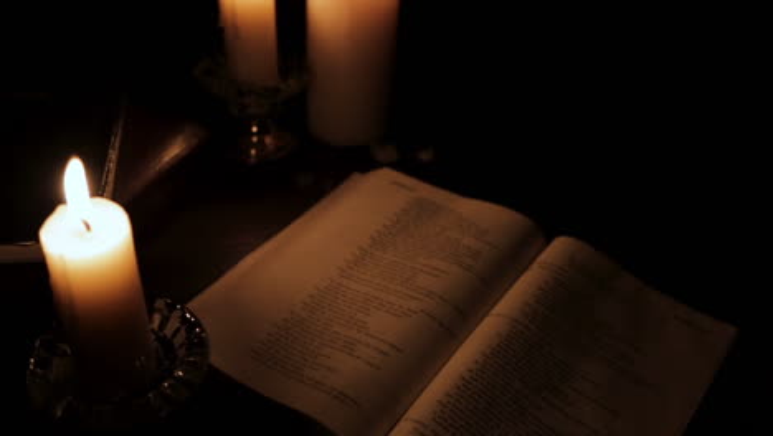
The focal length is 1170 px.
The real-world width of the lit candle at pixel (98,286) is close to 42 millimetres.
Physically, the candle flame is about 34 millimetres in length.
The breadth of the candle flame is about 11 millimetres.
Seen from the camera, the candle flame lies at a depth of 548 millimetres.
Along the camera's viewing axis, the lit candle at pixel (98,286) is 564 millimetres out.
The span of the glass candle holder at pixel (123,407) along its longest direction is 98 millimetres.
